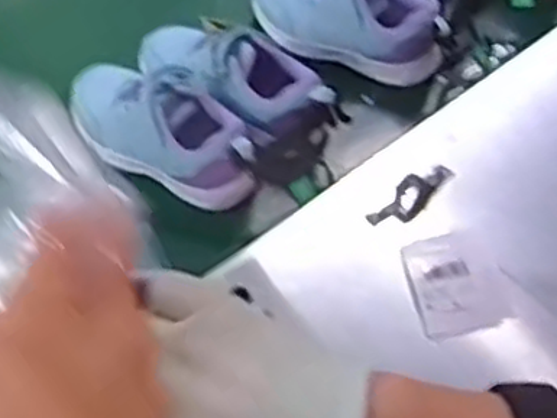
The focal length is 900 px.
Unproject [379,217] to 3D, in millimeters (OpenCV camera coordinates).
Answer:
(74, 6, 674)

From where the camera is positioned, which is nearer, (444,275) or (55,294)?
(55,294)

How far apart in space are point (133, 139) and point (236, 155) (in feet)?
0.30

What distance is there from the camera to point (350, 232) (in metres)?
0.67

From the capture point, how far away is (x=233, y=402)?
35.9cm

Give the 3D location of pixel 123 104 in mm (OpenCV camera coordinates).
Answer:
(-124, -84, 712)

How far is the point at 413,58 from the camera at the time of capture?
0.77 metres

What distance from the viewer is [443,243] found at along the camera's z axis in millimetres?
664

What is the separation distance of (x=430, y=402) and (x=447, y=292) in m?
0.27

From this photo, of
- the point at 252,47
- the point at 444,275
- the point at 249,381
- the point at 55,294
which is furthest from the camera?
the point at 252,47

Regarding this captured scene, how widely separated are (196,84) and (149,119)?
49mm

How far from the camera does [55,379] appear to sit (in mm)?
308

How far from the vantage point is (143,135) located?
69.5 centimetres

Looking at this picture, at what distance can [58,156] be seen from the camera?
378mm

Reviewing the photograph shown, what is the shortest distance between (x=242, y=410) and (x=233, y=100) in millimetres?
402

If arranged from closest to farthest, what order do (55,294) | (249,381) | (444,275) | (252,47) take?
1. (55,294)
2. (249,381)
3. (444,275)
4. (252,47)

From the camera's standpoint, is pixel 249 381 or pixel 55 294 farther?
pixel 249 381

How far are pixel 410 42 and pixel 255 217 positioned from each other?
19.6 cm

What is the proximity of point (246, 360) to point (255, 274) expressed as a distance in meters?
0.27

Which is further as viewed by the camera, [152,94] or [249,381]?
[152,94]

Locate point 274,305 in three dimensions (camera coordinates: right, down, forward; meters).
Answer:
(-0.004, 0.070, 0.647)

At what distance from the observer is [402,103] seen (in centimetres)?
81.1

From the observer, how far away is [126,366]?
0.33 meters
